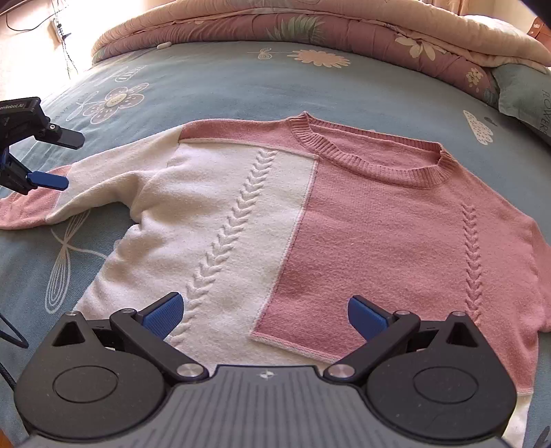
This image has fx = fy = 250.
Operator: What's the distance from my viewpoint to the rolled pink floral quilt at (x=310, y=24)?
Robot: 53.6 centimeters, roughly.
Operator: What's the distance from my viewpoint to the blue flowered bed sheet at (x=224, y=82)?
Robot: 41.3 centimeters, roughly.
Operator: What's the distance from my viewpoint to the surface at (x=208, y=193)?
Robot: 24.6 centimeters, roughly.
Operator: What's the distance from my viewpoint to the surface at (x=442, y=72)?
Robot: 46.3 centimeters, roughly.
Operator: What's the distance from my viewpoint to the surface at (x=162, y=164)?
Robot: 27.3 centimeters, roughly.
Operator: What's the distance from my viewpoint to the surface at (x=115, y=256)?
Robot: 20.2 centimeters, roughly.
